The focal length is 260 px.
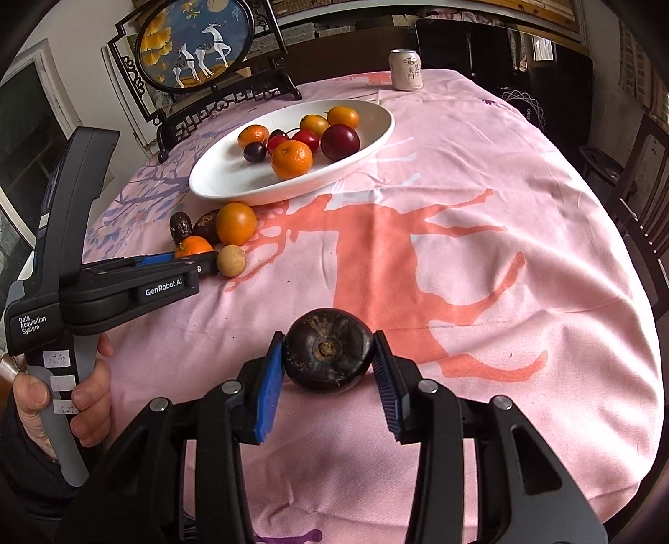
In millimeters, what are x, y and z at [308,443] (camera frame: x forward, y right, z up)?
(107, -11, -84)

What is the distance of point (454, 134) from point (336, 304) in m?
0.26

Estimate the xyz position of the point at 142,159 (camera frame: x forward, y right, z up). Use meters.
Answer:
(1.146, -1.153, 0.697)

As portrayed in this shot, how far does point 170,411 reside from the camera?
60 mm

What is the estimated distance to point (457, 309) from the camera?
137 mm

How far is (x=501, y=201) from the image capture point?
0.18 m

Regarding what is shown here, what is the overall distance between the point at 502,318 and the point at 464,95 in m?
0.42

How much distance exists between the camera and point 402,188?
0.695 feet

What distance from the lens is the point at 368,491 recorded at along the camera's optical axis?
0.279 ft

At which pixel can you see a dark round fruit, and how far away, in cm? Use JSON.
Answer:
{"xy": [328, 355], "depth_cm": 10.5}

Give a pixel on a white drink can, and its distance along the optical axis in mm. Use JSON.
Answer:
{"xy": [405, 69], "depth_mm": 368}

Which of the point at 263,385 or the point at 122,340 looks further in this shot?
the point at 122,340

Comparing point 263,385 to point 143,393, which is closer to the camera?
point 263,385

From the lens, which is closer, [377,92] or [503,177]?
[503,177]

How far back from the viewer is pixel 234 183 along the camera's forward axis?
280 mm

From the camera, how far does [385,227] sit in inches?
7.42

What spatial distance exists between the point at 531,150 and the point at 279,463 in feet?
1.20

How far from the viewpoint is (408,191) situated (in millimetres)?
208

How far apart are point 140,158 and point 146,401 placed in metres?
1.63

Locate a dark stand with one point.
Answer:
(196, 45)
